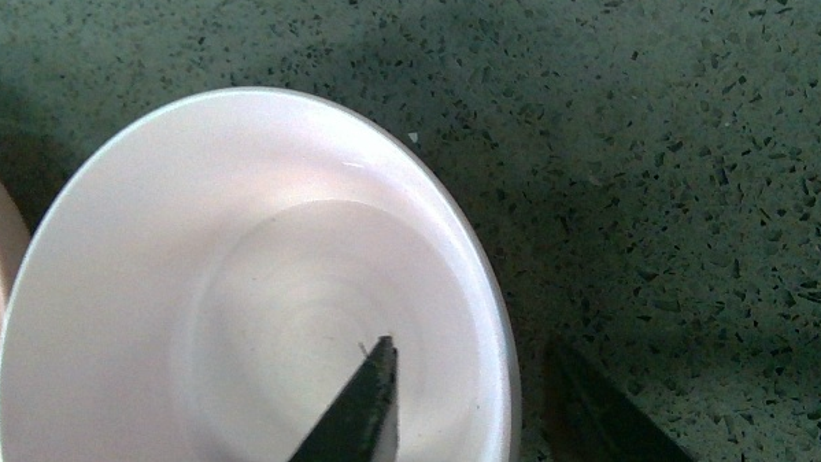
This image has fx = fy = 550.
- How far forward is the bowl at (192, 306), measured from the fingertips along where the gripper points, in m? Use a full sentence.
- The approach depth from the fingertips to the bowl at (192, 306) is about 0.045 m.
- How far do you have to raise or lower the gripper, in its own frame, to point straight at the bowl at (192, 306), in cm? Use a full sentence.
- The up/down move of the end effector in its own frame that lines it up with the bowl at (192, 306) is 2.6 cm down.
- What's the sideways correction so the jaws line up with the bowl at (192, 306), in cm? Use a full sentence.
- The lateral offset of the bowl at (192, 306) from the gripper fingertips is 7.3 cm to the left.
